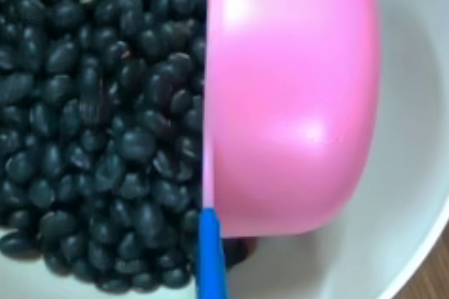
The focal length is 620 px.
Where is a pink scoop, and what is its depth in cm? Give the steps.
Position in the image: (292, 21)
Edge pixels: (208, 71), (378, 75)
Apparent size = sqrt((378 - 208)^2 + (75 - 71)^2) = 170 px
Actual size ≈ 3.7 cm
Depth = focal length * actual size / apparent size = 620 * 3.7 / 170 = 13.5 cm
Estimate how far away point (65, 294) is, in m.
0.176
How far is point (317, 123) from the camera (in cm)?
12.9
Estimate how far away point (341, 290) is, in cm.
16.2
